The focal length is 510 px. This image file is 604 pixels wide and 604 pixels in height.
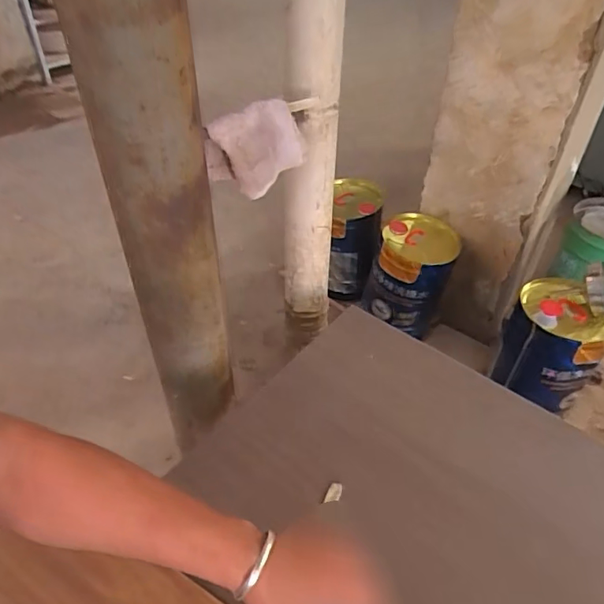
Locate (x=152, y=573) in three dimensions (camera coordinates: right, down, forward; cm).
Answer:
(-20.4, 37.0, 69.5)

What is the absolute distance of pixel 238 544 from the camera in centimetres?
45.5

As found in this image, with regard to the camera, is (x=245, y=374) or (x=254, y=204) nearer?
(x=245, y=374)

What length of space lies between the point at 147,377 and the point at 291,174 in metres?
1.009

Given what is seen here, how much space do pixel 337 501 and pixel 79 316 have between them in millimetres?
1389

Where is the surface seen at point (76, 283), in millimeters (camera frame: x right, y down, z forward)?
(-859, -71, 1944)

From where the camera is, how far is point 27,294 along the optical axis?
197.4cm

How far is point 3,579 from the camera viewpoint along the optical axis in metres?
0.693

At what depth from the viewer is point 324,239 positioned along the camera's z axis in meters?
1.128

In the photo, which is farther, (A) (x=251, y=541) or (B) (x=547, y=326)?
(B) (x=547, y=326)

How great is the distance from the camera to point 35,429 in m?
0.453

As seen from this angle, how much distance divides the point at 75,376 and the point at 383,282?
3.624 feet

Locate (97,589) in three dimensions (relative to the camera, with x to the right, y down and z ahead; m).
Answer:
(-0.275, 0.386, 0.685)

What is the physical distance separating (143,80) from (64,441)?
442mm

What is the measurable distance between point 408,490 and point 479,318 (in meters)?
1.094

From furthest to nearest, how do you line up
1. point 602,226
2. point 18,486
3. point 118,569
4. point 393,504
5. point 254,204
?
1. point 254,204
2. point 602,226
3. point 393,504
4. point 118,569
5. point 18,486

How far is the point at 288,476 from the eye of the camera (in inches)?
33.25

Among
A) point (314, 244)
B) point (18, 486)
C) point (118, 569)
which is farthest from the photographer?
point (314, 244)

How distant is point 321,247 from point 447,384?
1.334 feet

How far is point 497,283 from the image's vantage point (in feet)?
5.504

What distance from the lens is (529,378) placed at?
4.658 feet

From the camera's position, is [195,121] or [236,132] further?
[236,132]

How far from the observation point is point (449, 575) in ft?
2.418
